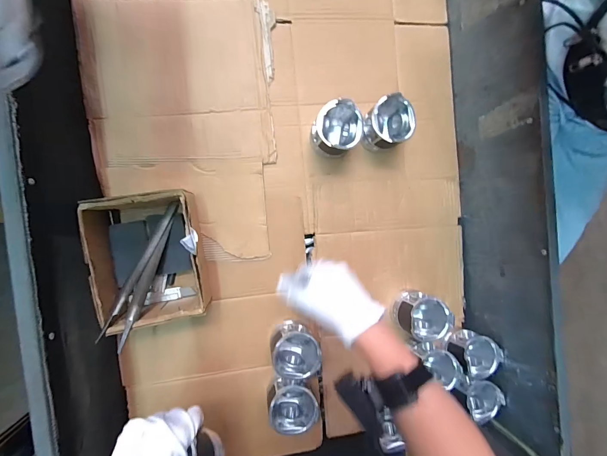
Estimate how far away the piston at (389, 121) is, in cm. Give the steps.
Edges: (389, 94), (389, 149)
Actual size ≈ 10.2 cm
Apparent size = 149 - 94 = 55 px
Focal length ≈ 310 px
Distance = focal length · actual size / apparent size = 310 · 10.2 / 55 = 57.5 cm
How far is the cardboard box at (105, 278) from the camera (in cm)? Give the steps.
Edges: (135, 194), (155, 325)
Actual size ≈ 21.8 cm
Apparent size = √((155 - 135)² + (325 - 194)²) = 133 px
Distance = focal length · actual size / apparent size = 310 · 21.8 / 133 = 50.8 cm
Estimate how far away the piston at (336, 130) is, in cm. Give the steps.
Edges: (337, 98), (337, 156)
Actual size ≈ 10.5 cm
Apparent size = 156 - 98 = 58 px
Distance = focal length · actual size / apparent size = 310 · 10.5 / 58 = 56.1 cm
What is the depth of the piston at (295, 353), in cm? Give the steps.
Edges: (295, 321), (295, 379)
Actual size ≈ 10.8 cm
Apparent size = 379 - 321 = 58 px
Distance = focal length · actual size / apparent size = 310 · 10.8 / 58 = 57.7 cm
